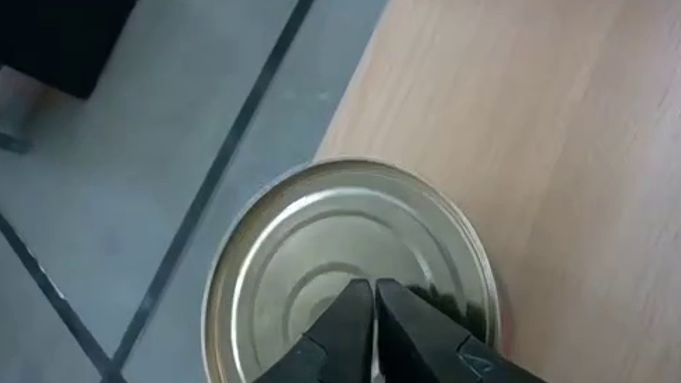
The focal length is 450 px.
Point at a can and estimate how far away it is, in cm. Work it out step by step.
Location: (348, 221)
Edge pixels: (206, 287), (480, 244)
Apparent span = sqrt((480 - 206)**2 + (287 - 244)**2) = 277 px
True span ~ 7.7 cm
Depth = focal length * true span / apparent span = 450 * 7.7 / 277 = 12.5 cm
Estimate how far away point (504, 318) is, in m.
0.135
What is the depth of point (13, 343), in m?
2.032
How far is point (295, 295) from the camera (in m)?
0.123
